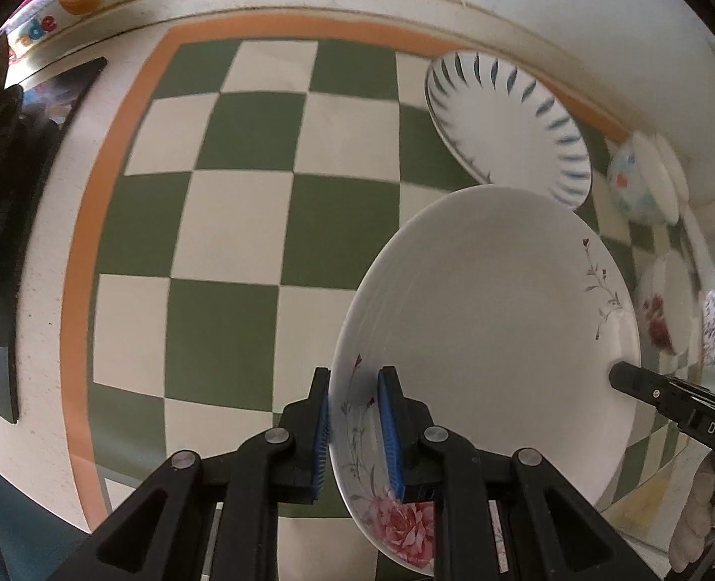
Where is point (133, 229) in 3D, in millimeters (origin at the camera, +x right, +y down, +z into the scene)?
(-173, -49, 189)

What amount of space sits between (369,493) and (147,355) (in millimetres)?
174

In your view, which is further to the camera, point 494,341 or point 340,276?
point 340,276

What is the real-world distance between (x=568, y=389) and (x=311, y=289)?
0.182 meters

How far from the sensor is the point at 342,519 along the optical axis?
17.7cm

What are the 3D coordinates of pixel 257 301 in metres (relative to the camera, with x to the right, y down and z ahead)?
(-0.065, 0.007, 0.195)

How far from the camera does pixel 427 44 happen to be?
0.836ft

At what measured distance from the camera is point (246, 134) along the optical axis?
0.691ft

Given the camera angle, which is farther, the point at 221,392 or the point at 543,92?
the point at 543,92

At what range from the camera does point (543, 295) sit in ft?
0.515

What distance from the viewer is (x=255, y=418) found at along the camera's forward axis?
0.599 feet

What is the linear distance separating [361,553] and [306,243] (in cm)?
23.9

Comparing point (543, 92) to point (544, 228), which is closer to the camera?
point (544, 228)

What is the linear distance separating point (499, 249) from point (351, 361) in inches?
3.75

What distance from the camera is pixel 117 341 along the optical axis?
0.576 ft

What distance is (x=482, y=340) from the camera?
0.152 meters

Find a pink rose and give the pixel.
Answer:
(404, 528)

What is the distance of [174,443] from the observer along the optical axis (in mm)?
171
